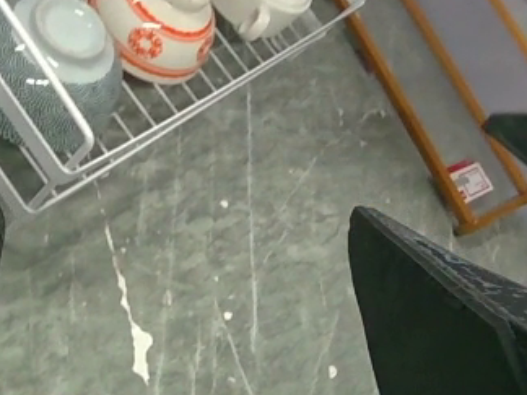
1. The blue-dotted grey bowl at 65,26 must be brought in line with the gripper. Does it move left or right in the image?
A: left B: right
B
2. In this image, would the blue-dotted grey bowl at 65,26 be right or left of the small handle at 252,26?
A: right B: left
B
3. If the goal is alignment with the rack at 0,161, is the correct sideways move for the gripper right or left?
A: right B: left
B
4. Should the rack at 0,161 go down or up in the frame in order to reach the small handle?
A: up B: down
A
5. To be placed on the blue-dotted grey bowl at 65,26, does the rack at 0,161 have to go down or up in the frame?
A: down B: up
B
